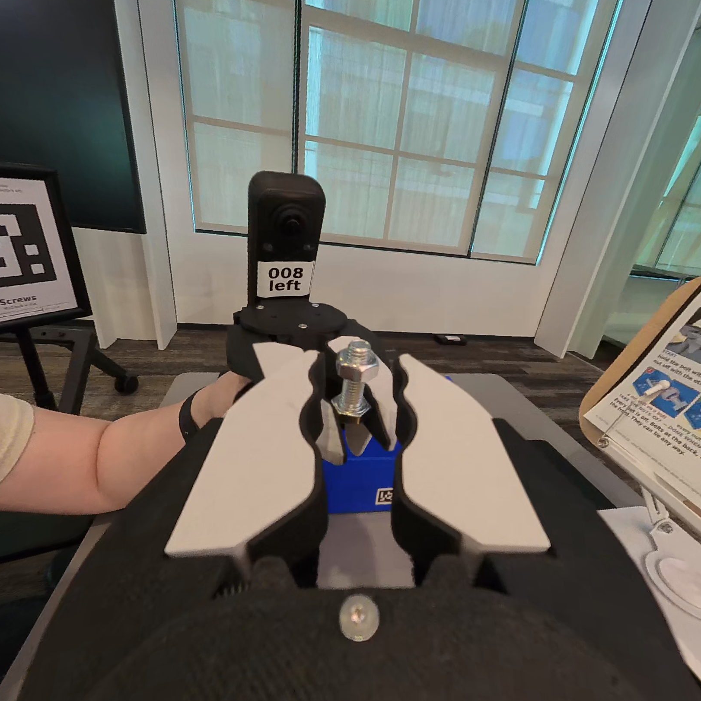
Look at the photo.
<question>Distance of pixel (361, 345) from the lens, in m? Format: JSON</question>
<answer>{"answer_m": 0.14}</answer>
<question>need distance pixel (439, 109) to pixel (111, 475)
(in m) Format: JSON</question>
<answer>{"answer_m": 3.16}</answer>
<question>What's the z-distance of pixel (282, 33) from the camera, in m? Format: JSON</question>
<answer>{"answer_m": 2.40}</answer>
